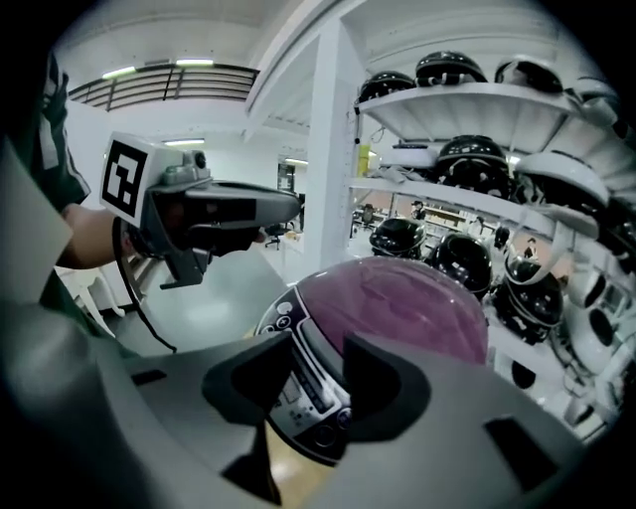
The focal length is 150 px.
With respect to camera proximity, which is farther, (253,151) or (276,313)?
(253,151)

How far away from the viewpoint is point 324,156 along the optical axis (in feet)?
2.390

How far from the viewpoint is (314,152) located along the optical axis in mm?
785

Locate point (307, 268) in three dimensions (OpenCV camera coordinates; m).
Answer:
(-0.083, 0.091, 1.120)

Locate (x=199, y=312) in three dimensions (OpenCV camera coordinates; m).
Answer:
(-1.286, 0.603, 1.312)

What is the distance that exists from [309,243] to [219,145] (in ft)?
13.115

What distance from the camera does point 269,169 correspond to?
12.033 feet

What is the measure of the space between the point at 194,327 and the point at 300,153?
17.307 feet

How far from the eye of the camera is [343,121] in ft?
2.134

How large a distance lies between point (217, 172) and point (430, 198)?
4.394 m

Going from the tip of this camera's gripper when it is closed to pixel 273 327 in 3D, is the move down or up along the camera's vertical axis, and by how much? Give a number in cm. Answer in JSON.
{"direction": "down", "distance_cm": 2.6}

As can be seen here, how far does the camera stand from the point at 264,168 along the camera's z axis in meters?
3.586

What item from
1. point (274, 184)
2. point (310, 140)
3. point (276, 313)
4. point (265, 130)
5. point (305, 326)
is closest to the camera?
point (305, 326)

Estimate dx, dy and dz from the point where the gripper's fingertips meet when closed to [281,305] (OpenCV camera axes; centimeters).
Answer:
(-3.9, 0.8, 7.4)

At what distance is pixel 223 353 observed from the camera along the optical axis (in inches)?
2.44

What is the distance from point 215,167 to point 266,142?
4.869 ft

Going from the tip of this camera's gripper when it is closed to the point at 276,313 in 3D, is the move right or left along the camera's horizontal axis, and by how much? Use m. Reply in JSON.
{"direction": "left", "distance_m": 0.043}

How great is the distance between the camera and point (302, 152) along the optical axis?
172.23 inches

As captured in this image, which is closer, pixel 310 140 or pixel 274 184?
pixel 310 140

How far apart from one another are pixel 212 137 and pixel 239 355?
184.85 inches

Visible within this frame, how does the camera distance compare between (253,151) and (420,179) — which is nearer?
(420,179)

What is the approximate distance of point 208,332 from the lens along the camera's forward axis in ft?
3.746

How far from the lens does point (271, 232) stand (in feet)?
11.508

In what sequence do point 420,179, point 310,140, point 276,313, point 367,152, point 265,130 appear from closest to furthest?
point 276,313, point 420,179, point 367,152, point 310,140, point 265,130

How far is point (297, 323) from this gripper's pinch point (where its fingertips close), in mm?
48

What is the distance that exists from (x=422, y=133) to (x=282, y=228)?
3.501 m

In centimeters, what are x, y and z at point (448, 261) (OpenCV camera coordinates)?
(55.8, 2.2, 52.4)
